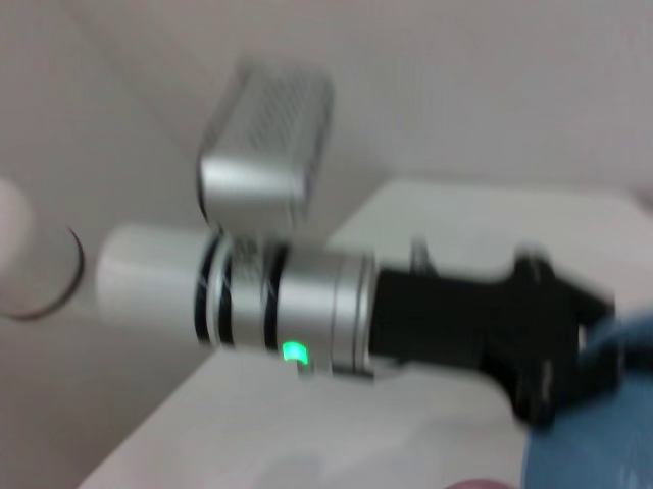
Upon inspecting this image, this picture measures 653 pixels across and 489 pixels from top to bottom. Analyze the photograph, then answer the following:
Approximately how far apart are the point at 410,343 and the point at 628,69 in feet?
1.074

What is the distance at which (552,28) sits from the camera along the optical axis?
50.8 cm

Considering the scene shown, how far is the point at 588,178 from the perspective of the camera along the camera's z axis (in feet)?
2.008

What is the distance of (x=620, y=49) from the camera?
48.3 cm

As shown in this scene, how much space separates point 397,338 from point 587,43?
32.9cm

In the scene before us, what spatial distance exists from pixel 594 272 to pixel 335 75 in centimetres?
39.2

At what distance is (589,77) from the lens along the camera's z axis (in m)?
0.523

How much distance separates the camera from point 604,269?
1.637 feet

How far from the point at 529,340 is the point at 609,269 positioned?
0.233m

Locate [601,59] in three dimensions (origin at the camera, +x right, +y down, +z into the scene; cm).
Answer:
(21.5, -15.0, 50.1)

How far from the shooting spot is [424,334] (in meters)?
0.307

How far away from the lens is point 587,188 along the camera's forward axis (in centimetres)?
61.8

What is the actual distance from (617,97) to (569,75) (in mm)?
44

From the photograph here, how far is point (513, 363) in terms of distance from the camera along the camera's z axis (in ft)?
0.972

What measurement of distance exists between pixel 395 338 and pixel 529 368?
6.4 centimetres

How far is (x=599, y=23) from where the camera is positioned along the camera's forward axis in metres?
0.477

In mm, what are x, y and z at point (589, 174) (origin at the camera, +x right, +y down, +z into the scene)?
(250, -70, 609)

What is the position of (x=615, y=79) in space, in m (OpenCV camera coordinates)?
(0.230, -0.135, 0.508)
